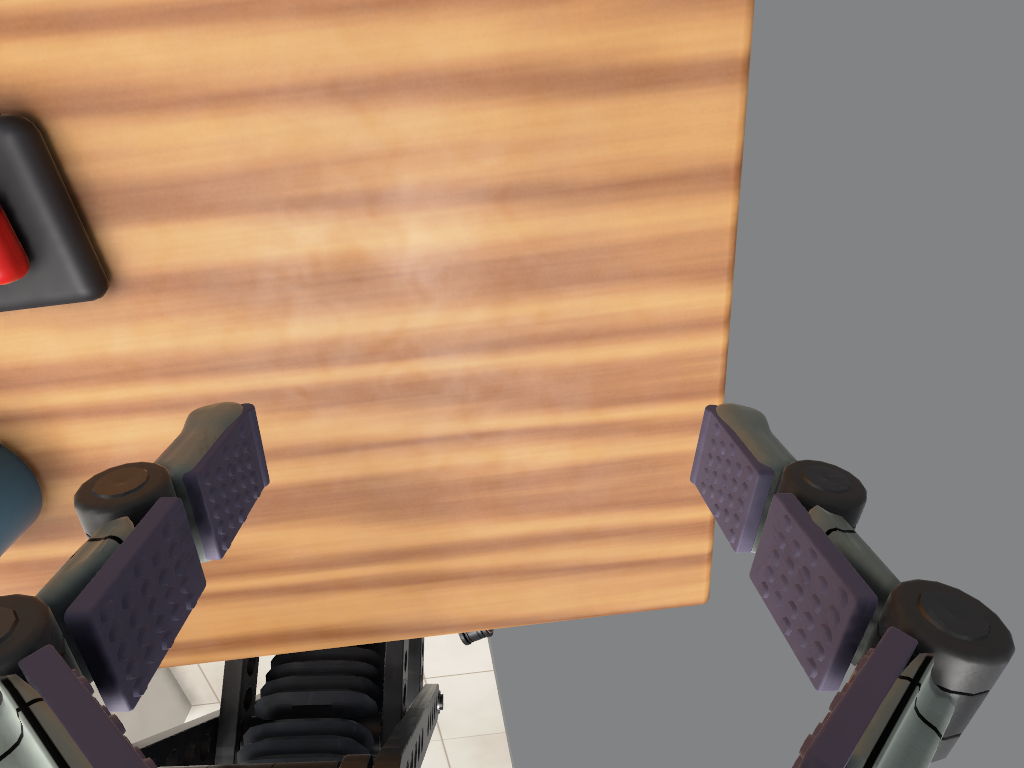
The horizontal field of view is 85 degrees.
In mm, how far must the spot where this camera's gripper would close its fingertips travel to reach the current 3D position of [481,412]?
255

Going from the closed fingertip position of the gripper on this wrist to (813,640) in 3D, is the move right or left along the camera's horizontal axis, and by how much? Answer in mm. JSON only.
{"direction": "right", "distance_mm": 58}

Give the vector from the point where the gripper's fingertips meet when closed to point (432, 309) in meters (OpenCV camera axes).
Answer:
(-0.044, -0.061, 0.218)

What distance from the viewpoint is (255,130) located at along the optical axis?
30.5 centimetres

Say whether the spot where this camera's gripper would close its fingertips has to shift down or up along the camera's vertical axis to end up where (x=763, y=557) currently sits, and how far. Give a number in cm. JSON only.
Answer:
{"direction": "down", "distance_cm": 2.0}

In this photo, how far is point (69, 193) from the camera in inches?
12.41

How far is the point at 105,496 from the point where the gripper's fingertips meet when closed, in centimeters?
7.6

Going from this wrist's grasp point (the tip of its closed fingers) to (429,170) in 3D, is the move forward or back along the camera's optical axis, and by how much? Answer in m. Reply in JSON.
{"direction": "forward", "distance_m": 0.180}

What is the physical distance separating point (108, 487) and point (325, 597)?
16.18 inches

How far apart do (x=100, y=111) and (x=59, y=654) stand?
1.080ft

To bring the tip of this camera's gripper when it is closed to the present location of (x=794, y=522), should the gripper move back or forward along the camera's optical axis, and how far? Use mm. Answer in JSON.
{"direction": "back", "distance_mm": 39}

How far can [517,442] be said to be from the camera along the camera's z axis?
16.02 inches

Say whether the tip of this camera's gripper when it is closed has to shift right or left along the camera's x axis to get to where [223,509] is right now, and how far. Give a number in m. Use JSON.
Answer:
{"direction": "left", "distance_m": 0.053}

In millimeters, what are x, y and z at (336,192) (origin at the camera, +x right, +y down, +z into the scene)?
(-101, -110, 322)

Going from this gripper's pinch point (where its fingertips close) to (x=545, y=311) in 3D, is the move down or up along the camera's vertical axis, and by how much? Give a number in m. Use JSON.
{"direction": "up", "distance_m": 0.061}

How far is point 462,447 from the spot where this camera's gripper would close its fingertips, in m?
0.271

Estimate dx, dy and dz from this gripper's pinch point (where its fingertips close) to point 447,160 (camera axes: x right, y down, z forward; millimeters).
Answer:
(-30, -140, 178)

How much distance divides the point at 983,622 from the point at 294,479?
0.404 metres

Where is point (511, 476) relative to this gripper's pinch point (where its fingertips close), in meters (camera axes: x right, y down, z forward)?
(0.006, 0.055, 0.282)

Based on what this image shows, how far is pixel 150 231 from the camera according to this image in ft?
1.073
